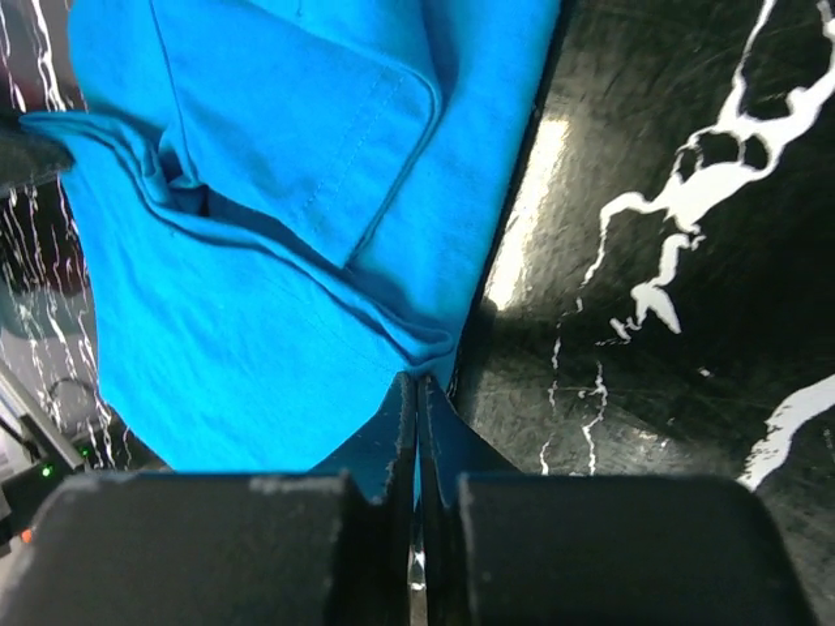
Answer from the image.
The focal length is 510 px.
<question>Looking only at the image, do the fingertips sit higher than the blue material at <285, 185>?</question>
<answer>no</answer>
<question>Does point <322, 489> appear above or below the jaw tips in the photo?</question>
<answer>below</answer>
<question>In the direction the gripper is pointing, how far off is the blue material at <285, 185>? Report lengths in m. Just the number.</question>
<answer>0.055</answer>
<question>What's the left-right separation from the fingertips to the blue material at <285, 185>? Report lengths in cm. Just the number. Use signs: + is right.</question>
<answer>-4.2</answer>
